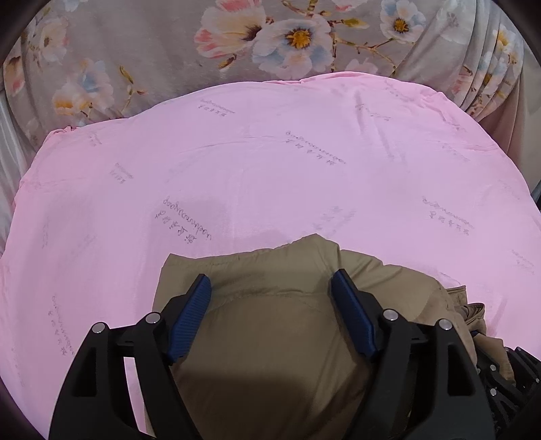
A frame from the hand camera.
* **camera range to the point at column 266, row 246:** 20 cm
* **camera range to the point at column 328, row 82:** 46 cm
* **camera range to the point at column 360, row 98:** 41 cm
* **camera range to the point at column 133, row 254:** 20 cm
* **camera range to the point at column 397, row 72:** 43 cm
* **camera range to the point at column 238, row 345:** 9 cm
